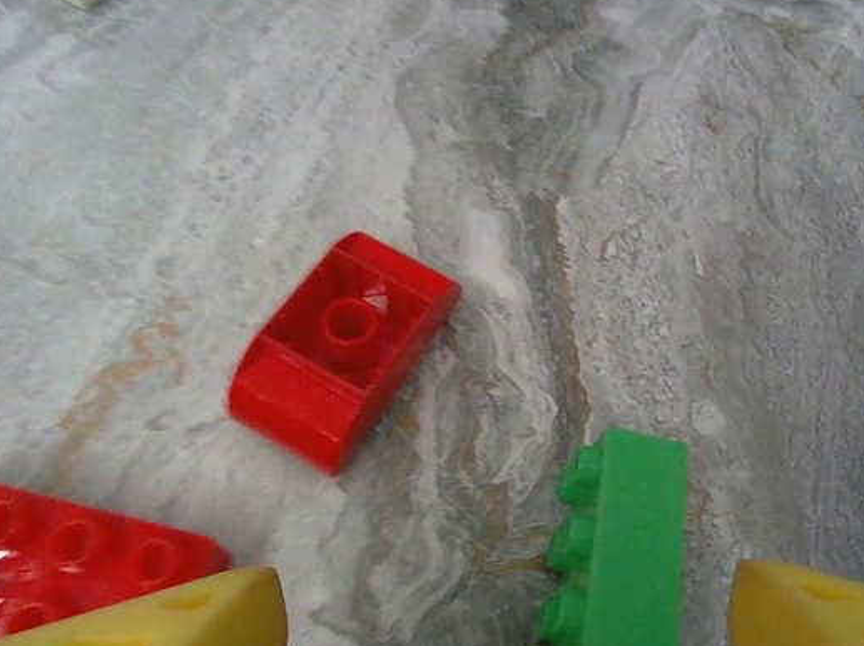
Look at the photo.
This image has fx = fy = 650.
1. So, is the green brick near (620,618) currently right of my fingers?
yep
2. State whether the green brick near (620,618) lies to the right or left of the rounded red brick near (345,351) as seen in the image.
right
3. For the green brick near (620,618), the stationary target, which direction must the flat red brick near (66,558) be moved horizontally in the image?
right
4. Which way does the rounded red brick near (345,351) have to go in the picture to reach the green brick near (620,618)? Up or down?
down
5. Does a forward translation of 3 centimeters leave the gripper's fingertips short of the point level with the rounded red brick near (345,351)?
yep
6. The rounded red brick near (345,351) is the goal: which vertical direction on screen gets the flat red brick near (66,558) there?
up
